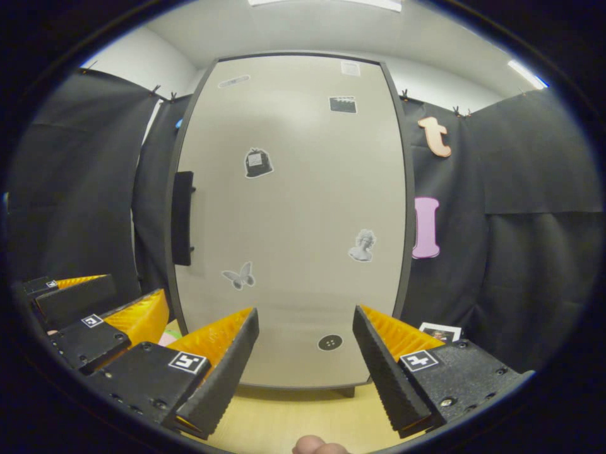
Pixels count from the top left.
What's the camera's distance to point (276, 308)? Answer: about 24.2 cm
Depth reading at the cabinet door at (287, 221)? Answer: about 24.2 cm
Camera distance of point (255, 99)? Answer: about 23.5 cm
What's the depth to point (419, 145)? Answer: about 82.2 cm
How much farther away does point (469, 231) sit than point (316, 205)? Answer: about 50.7 cm
What distance is point (360, 90) from the camera at? Answer: about 26.2 cm
So how far away from us is point (222, 168) in this picture? Answer: about 23.1 cm
Length of the straight line joining point (276, 308) and point (255, 99)? Answer: about 33.0 cm
